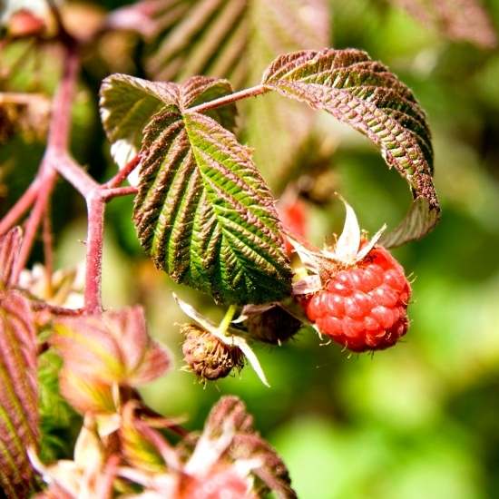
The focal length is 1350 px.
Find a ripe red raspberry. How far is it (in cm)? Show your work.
Position in the image: (354, 290)
Edges: (292, 238), (386, 347)
Span in the image = sqrt((386 - 292)^2 + (347 - 238)^2) = 144 px
Actual span ≈ 2.4 cm
Distance = focal length * actual span / span in the image = 1350 * 2.4 / 144 = 22.5 cm
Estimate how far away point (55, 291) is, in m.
0.250
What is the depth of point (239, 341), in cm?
22.1
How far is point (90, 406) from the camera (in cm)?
21.4
